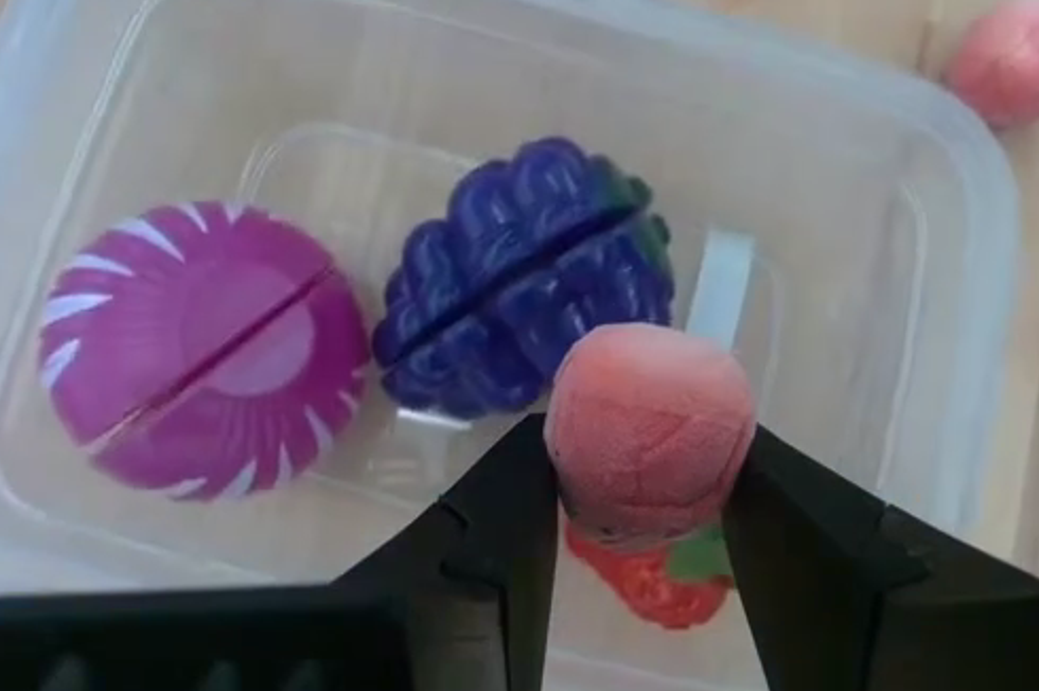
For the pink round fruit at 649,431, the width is 1in.
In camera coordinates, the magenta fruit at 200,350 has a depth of 4in.
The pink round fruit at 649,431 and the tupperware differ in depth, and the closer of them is the pink round fruit.
